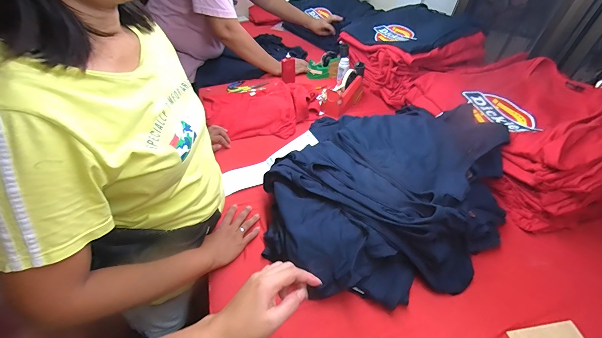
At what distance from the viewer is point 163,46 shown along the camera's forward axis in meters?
0.499

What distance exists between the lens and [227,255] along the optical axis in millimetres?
537

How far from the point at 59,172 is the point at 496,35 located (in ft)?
6.340

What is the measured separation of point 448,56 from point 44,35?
42.10 inches

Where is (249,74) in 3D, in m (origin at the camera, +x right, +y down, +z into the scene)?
(-0.229, -0.420, 1.211)

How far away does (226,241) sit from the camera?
55.7 cm

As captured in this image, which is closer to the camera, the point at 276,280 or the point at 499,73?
the point at 276,280

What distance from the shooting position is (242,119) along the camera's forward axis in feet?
2.928

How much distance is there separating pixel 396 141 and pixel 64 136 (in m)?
0.597

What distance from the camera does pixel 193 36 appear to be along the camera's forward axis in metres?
1.122

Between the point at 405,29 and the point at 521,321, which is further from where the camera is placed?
the point at 405,29

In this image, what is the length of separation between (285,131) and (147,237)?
1.699 feet

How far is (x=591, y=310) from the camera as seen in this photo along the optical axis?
505mm

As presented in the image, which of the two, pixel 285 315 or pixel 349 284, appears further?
pixel 349 284

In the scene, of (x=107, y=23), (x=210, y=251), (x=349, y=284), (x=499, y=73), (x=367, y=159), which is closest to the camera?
(x=107, y=23)

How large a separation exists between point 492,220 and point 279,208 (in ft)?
1.435

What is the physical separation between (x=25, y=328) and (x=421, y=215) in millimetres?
864

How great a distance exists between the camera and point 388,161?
0.601 meters

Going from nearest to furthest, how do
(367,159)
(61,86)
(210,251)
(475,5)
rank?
(61,86) → (210,251) → (367,159) → (475,5)

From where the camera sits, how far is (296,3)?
5.594ft

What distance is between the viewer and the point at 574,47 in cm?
114.1

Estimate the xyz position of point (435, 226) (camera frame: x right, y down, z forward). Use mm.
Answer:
(232, 98, 472)

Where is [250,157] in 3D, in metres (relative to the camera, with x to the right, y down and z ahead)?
(-0.153, -0.034, 0.828)
